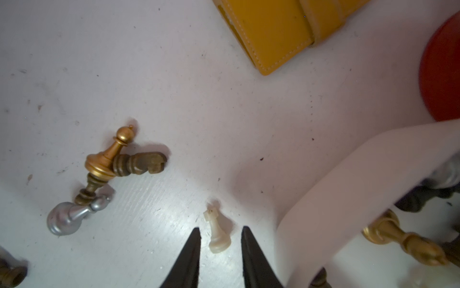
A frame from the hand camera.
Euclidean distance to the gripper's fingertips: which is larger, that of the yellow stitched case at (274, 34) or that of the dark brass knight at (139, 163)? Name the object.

the yellow stitched case

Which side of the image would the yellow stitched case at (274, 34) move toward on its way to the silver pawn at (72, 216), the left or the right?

left

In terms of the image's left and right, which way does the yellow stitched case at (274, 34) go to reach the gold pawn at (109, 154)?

left

